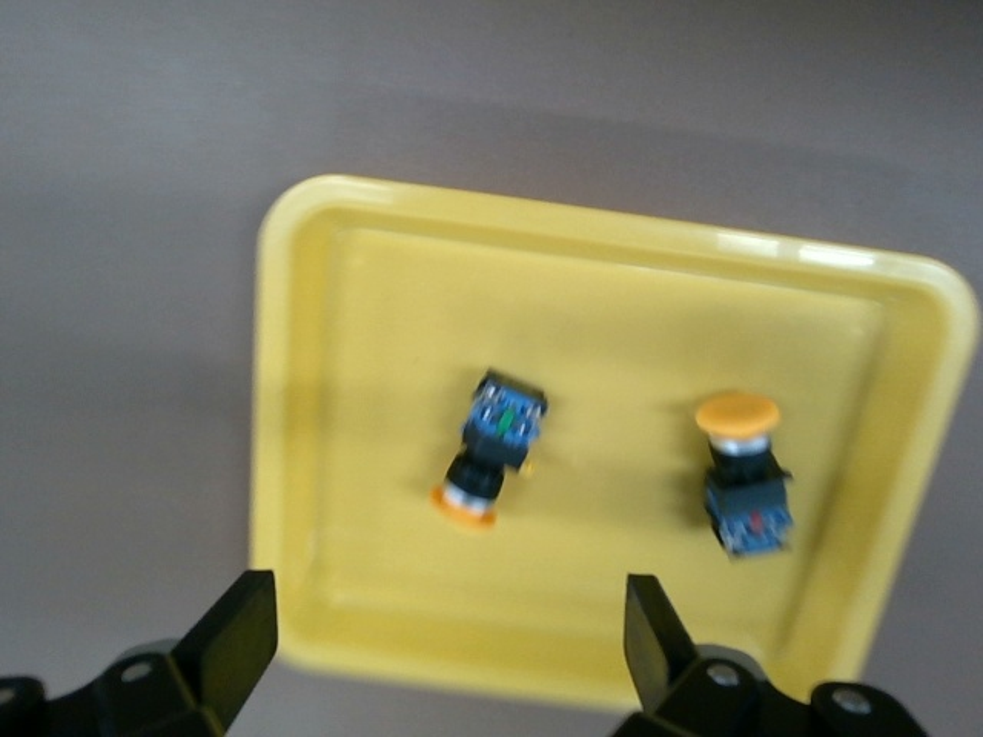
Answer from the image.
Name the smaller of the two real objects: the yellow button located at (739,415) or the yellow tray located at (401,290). The yellow button.
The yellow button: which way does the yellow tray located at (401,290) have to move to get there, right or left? Right.
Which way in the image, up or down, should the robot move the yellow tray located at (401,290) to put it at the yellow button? Down.
